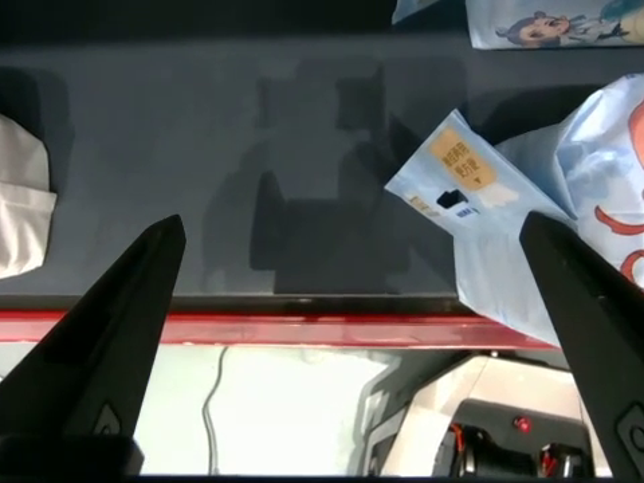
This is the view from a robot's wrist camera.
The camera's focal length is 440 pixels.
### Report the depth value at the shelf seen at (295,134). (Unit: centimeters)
22 cm.

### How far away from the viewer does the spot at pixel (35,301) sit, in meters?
0.22 m.

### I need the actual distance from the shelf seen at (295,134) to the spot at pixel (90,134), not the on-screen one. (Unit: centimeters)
11 cm.

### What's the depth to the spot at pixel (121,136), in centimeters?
23 cm.

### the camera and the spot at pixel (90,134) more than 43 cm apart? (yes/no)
No.

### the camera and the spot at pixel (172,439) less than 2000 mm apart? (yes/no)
Yes.

